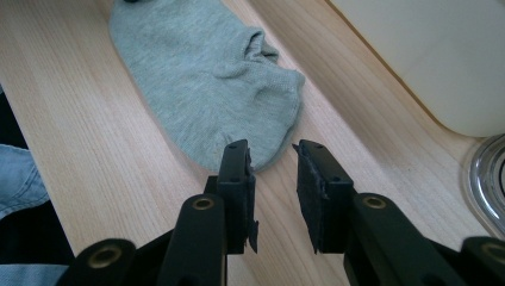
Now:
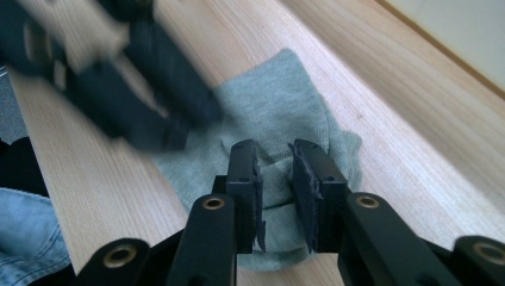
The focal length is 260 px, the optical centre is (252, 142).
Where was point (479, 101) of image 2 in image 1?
[382, 85]
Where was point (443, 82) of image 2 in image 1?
[359, 67]
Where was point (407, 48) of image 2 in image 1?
[337, 34]
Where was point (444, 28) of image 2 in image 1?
[362, 21]
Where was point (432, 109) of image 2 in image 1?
[346, 88]
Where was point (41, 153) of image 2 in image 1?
[13, 105]
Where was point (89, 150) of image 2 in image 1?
[59, 105]
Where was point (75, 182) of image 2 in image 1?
[46, 132]
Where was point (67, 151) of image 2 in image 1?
[38, 105]
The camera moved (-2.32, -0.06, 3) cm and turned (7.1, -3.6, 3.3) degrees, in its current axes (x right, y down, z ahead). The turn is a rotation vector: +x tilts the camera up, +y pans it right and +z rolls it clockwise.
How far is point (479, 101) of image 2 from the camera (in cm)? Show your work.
Match in image 1: (382, 85)
Lens distortion: small
Corrected for the turn = (382, 85) rotated by (-7.1, 3.6, -3.3) degrees = (397, 109)
Shift in x = 397 - 479 = -82 px
Pixels from centre = 397 - 252 = 145 px
Depth = (focal length * move right - pixels from centre * move ahead) / shift = (260 * (-2.32) - 145 * 3) / (-82) = (-603.2 - 435) / (-82) = -1038.2 / (-82) = 12.7 cm
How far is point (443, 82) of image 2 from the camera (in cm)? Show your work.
Match in image 1: (359, 67)
Lens distortion: small
Corrected for the turn = (359, 67) rotated by (-7.1, 3.6, -3.3) degrees = (372, 93)
Shift in x = 372 - 443 = -71 px
Pixels from centre = 372 - 252 = 120 px
Depth = (focal length * move right - pixels from centre * move ahead) / shift = (260 * (-2.32) - 120 * 3) / (-71) = (-603.2 - 360) / (-71) = -963.2 / (-71) = 13.6 cm
